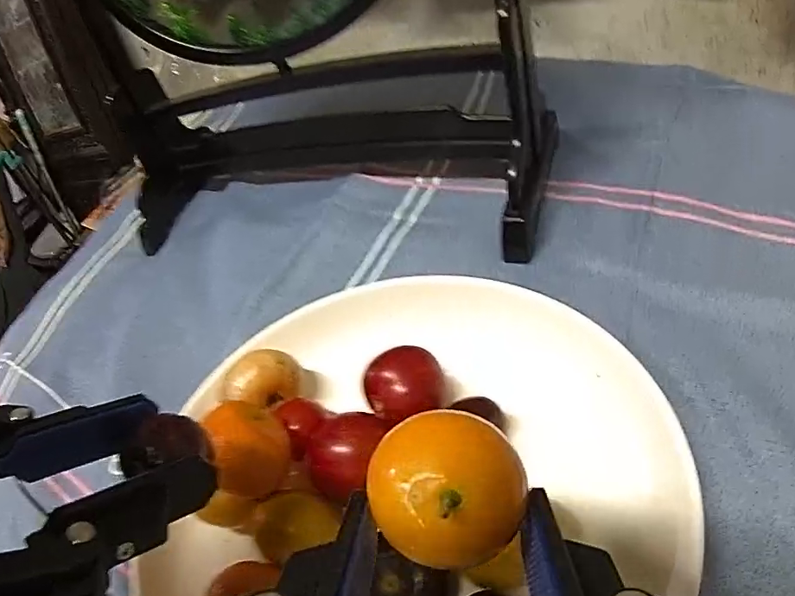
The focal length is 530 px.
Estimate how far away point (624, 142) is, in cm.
35.5
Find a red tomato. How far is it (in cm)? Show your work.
Pixel: (403, 385)
Edge pixels: (366, 396), (440, 369)
Size in pixels = √((440 − 366)² + (396 − 369)²) = 79 px
Physical size ≈ 3.5 cm
Distance = focal length × physical size / size in pixels = 530 × 3.5 / 79 = 23.5 cm
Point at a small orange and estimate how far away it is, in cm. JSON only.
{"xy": [250, 444], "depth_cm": 20.4}
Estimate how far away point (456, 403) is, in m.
0.23
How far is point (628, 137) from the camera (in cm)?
35.6
